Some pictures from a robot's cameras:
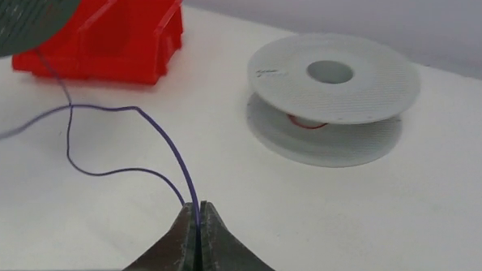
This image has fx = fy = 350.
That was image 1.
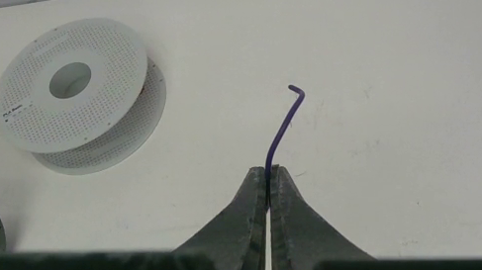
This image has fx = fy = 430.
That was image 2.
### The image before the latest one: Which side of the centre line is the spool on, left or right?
right

